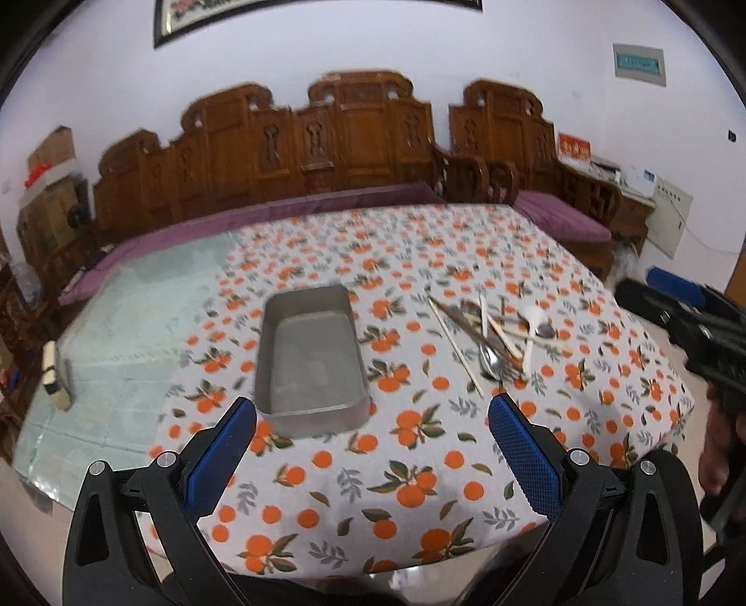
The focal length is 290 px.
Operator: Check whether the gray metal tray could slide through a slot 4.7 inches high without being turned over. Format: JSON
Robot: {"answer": true}
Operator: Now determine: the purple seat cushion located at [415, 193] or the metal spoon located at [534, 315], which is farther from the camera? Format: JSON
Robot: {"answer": "purple seat cushion"}
